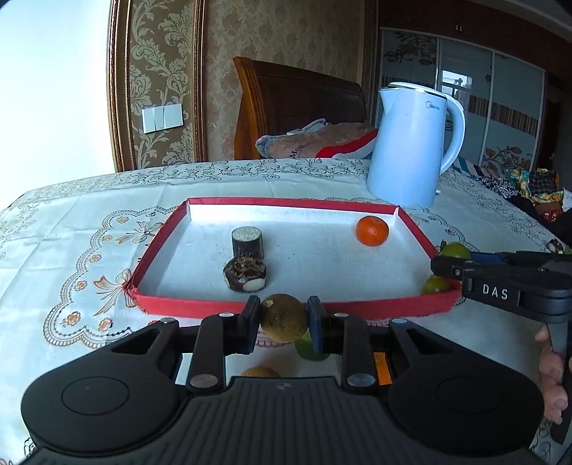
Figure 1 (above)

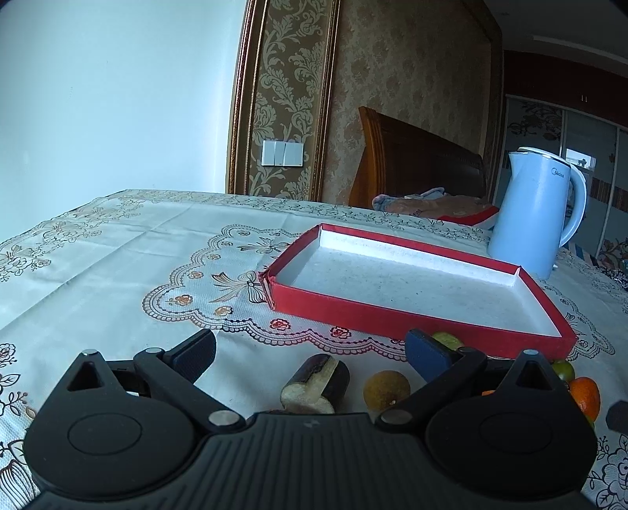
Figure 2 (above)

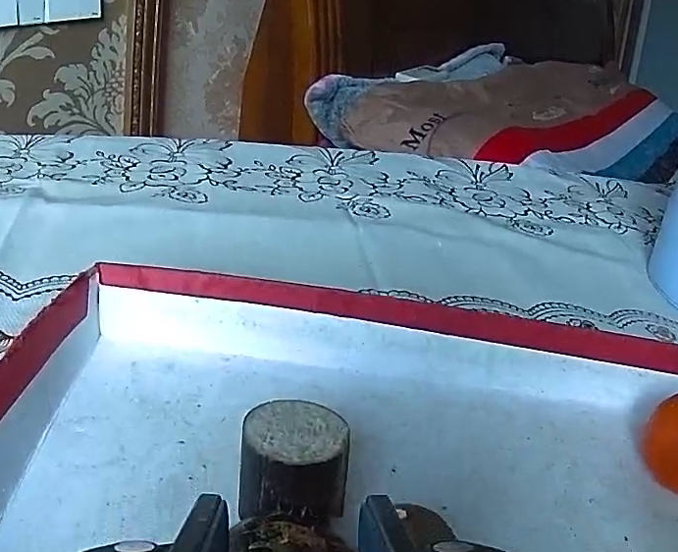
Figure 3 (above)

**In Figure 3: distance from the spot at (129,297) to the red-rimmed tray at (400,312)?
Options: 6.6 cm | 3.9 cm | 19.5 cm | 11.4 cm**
11.4 cm

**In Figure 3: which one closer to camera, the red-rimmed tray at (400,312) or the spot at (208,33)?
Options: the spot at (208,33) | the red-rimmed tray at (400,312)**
the red-rimmed tray at (400,312)

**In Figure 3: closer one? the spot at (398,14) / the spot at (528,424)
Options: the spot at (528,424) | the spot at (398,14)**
the spot at (528,424)

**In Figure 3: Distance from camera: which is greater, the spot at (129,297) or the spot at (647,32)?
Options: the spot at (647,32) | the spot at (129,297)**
the spot at (647,32)

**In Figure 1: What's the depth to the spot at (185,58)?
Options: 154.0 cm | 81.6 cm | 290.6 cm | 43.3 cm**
81.6 cm

